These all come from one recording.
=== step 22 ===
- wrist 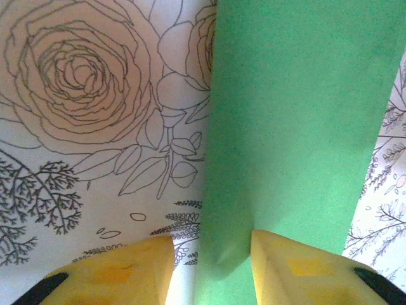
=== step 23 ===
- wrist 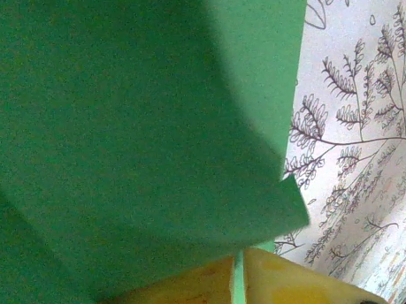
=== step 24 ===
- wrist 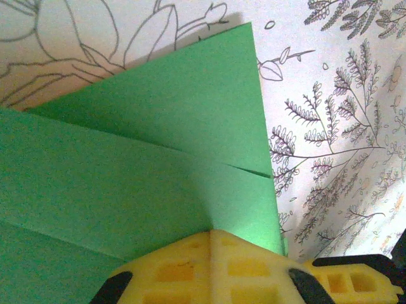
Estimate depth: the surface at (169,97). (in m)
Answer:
0.064 m.
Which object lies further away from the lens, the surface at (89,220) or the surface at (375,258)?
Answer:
The surface at (375,258).
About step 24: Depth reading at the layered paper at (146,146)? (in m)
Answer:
0.064 m.
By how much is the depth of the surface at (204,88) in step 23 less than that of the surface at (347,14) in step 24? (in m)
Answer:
0.032 m.
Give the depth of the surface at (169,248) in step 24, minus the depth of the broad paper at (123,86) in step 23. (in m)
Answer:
0.022 m.
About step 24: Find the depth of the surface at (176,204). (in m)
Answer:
0.076 m.
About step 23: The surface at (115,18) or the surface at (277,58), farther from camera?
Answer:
The surface at (277,58).
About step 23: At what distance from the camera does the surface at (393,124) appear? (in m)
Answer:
0.142 m.
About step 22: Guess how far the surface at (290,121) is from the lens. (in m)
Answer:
0.091 m.
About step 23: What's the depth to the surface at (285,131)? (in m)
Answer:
0.088 m.
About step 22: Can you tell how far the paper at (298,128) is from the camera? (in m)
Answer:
0.094 m.
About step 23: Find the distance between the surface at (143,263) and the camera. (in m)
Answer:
0.072 m.
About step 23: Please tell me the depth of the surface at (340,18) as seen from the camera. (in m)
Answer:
0.085 m.
